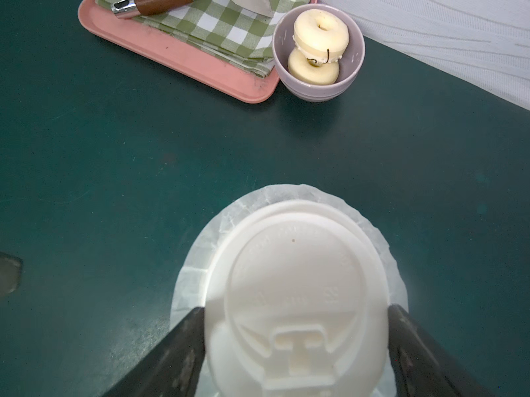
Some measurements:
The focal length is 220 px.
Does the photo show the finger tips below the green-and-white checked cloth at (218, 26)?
yes
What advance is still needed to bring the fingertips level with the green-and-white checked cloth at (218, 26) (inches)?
14.1
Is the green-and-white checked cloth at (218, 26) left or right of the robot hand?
left
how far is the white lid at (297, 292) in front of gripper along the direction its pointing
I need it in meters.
0.007
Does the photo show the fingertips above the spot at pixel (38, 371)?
yes
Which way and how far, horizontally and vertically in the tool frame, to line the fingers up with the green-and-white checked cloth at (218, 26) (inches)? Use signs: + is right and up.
-4.4, 6.0
